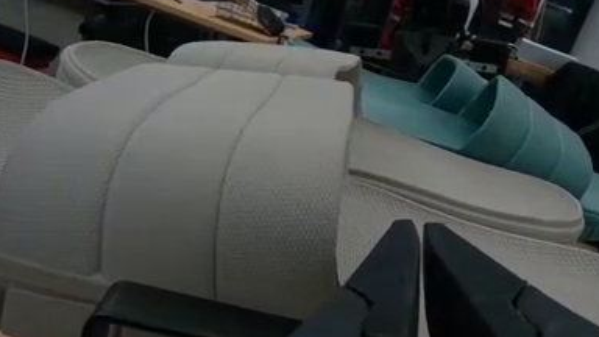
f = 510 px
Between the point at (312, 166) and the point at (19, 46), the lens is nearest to the point at (312, 166).
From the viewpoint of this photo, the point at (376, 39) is 59.3 cm away.
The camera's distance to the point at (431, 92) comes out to 43.3 cm.
